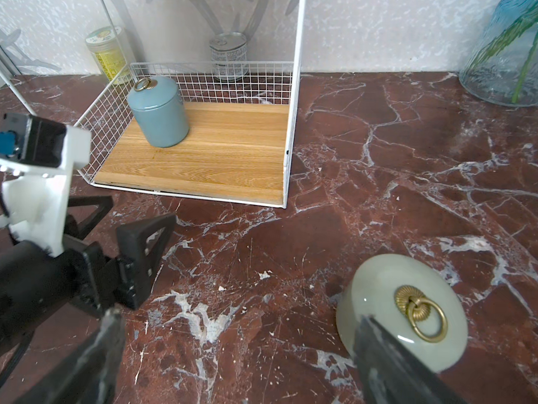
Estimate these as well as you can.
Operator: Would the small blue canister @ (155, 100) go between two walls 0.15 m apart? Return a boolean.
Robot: True
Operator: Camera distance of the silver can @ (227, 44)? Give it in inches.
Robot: 19.4 in.
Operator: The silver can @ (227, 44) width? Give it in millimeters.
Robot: 67 mm.
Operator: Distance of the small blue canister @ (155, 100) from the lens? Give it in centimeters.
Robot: 35.3 cm.
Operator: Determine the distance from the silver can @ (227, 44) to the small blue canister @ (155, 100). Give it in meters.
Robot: 0.222 m.
